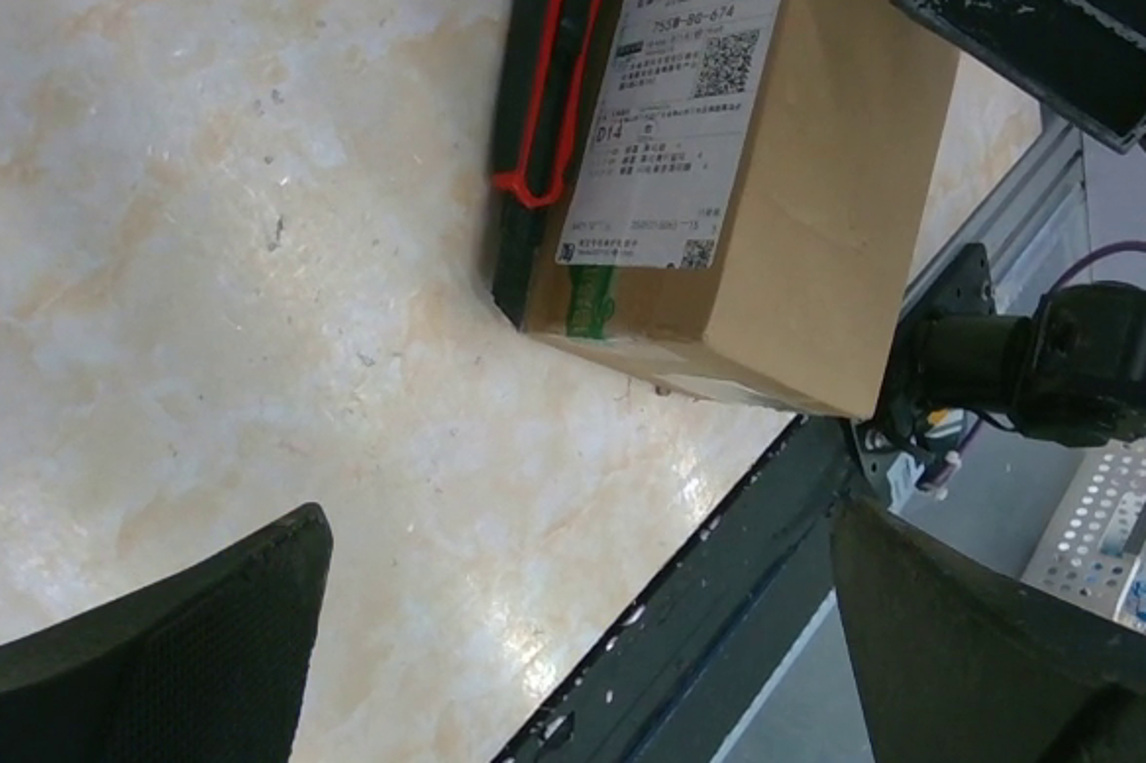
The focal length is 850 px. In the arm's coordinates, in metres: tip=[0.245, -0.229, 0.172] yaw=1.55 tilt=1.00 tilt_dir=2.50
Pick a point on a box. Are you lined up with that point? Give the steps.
Box: pixel (719, 281)
Where the gripper would land if it went straight down: (246, 425)
Error right in the picture ≈ 0.114 m
Error up in the picture ≈ 0.045 m
Picture right, in the arm's axes = (cos(yaw), sin(yaw)) = (cos(1.55), sin(1.55)) = (0.021, 1.000)
Picture up, in the arm's axes = (-sin(yaw), cos(yaw)) = (-1.000, 0.021)
Move = error right × picture right + error up × picture up = 0.114 × (0.021, 1.000) + 0.045 × (-1.000, 0.021) = (-0.043, 0.115) m
Goal = tip + move = (0.245, -0.229) + (-0.043, 0.115) = (0.202, -0.114) m
Distance to move = √((-0.043)² + 0.115²) = 0.123 m
Lined up (within 0.02 m)? 0.123 ≥ 0.02, so no
